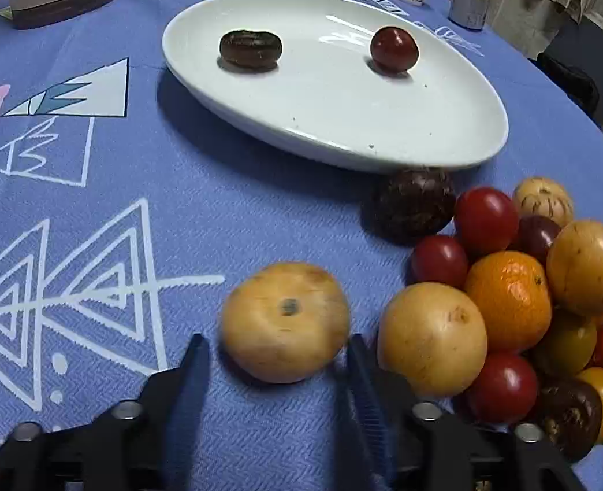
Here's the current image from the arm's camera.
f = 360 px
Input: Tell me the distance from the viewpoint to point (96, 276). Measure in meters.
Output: approx. 0.133 meters
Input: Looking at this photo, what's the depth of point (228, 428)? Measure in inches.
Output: approx. 4.4 inches
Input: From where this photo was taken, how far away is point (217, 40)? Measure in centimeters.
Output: approx. 24.1 centimeters
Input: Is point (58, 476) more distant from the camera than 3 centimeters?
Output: yes
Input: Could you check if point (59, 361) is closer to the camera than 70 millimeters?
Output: no
